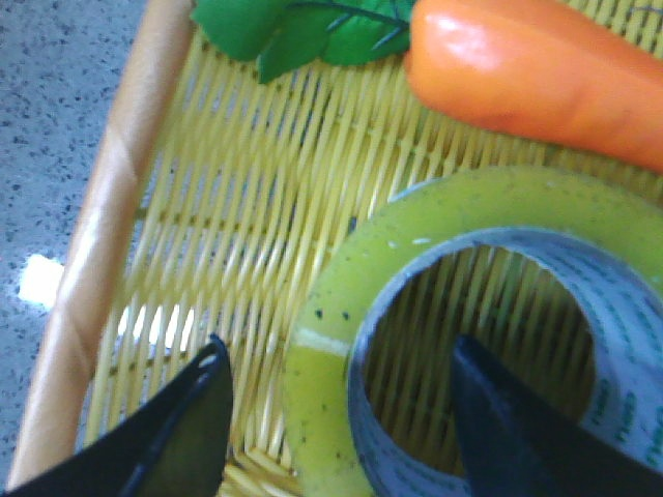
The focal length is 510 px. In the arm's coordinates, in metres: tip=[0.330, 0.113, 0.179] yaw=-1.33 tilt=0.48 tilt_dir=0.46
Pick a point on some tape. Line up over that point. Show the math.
Tape: pixel (591, 232)
Spot straight below the gripper: (342, 369)
Offset right in the image ≈ 0.062 m
Offset up in the image ≈ 0.032 m
Image right, in the arm's axes = (cos(yaw), sin(yaw)) = (cos(-1.33), sin(-1.33)) = (0.238, -0.971)
Image up, in the arm's axes = (-sin(yaw), cos(yaw)) = (0.971, 0.238)
Move = offset right × image right + offset up × image up = 0.062 × (0.238, -0.971) + 0.032 × (0.971, 0.238) = (0.046, -0.053) m
New position = tip + move = (0.330, 0.113) + (0.046, -0.053) = (0.376, 0.060) m
Length of the move = √(0.046² + (-0.053)²) = 0.070 m
Lined up before the move (within 0.02 m)? 0.070 ≥ 0.02, so no
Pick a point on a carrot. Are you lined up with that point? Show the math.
Carrot: pixel (523, 67)
Spot straight below the gripper: (342, 369)
Offset right in the image ≈ 0.053 m
Offset up in the image ≈ 0.082 m
Image right, in the arm's axes = (cos(yaw), sin(yaw)) = (cos(-1.33), sin(-1.33)) = (0.238, -0.971)
Image up, in the arm's axes = (-sin(yaw), cos(yaw)) = (0.971, 0.238)
Move = offset right × image right + offset up × image up = 0.053 × (0.238, -0.971) + 0.082 × (0.971, 0.238) = (0.092, -0.032) m
New position = tip + move = (0.330, 0.113) + (0.092, -0.032) = (0.422, 0.081) m
Length of the move = √(0.092² + (-0.032)²) = 0.097 m
Lined up (within 0.02 m)? 0.097 ≥ 0.02, so no
